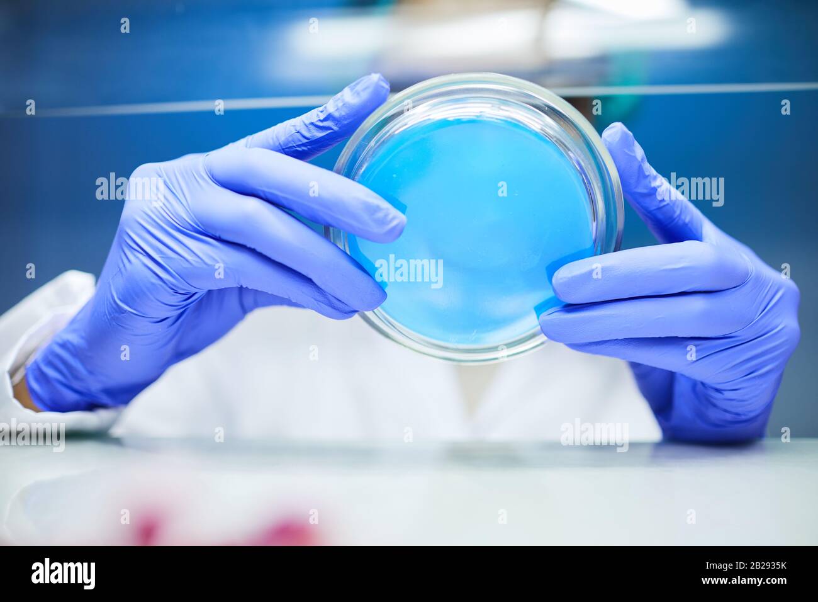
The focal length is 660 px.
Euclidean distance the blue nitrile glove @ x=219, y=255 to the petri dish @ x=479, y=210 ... 0.10m.
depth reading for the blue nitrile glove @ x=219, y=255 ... 0.25m.
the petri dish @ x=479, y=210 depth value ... 0.22m.
